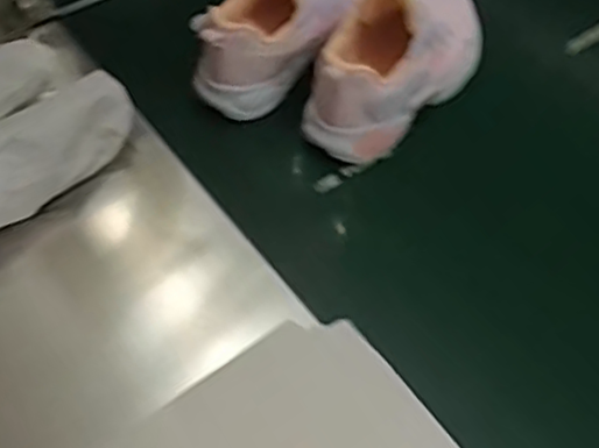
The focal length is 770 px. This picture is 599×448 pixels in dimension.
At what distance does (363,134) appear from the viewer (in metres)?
0.613

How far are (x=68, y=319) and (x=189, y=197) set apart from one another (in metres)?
0.263

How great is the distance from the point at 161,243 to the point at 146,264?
0.043m

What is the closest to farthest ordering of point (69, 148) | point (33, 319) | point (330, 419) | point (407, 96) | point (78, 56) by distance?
point (330, 419) < point (69, 148) < point (407, 96) < point (78, 56) < point (33, 319)

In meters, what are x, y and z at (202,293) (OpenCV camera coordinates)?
(-0.151, 0.108, 1.193)

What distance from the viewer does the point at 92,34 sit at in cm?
74.1

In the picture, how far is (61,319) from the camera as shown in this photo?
3.743 feet

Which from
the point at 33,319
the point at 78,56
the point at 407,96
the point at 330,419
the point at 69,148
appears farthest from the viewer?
the point at 33,319

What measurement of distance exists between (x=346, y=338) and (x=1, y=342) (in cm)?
79.5

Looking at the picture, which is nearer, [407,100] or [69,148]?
[69,148]

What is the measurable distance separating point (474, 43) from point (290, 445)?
1.381ft

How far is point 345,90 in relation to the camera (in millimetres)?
587

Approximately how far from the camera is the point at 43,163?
1.755 ft

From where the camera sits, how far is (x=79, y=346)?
1152mm

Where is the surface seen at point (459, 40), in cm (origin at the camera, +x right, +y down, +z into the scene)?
(13.4, -15.5, 66.1)

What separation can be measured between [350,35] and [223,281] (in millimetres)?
635

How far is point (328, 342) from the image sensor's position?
0.443 metres

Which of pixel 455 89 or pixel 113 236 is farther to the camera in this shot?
pixel 113 236

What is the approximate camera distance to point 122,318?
1.187 meters

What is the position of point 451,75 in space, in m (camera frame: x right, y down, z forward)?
(0.128, -0.126, 0.665)

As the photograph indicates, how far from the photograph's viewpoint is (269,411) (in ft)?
1.364

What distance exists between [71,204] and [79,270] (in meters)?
0.576
